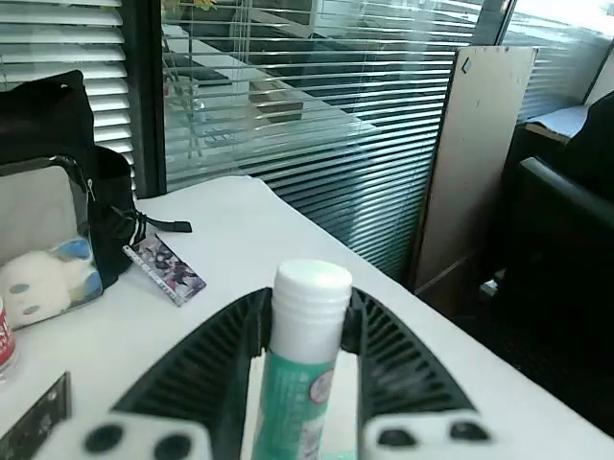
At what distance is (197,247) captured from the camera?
1.986ft

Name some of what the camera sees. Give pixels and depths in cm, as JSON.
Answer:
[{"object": "white-capped glue stick", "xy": [294, 402], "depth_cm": 12.9}]

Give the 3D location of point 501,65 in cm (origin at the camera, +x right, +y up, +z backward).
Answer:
(45.4, 40.6, -107.1)

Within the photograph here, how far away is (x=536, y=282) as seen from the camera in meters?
0.794

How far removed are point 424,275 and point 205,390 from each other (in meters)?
1.345

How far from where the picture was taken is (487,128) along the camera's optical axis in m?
1.183

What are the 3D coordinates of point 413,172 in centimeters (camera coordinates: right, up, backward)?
(27.2, 16.5, -122.7)

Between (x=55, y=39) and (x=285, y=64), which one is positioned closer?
(x=55, y=39)

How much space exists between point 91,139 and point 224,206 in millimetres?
260

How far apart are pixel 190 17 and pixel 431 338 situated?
1.851ft

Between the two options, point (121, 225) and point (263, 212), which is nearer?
point (121, 225)

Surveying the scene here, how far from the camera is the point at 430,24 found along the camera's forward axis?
97.0 cm

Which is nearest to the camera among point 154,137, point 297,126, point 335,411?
point 335,411

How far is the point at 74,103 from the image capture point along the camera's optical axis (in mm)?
442

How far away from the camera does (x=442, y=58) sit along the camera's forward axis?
105.9cm

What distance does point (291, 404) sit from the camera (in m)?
0.129

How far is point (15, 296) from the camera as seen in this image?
0.423 m

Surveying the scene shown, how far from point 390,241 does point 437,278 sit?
250mm
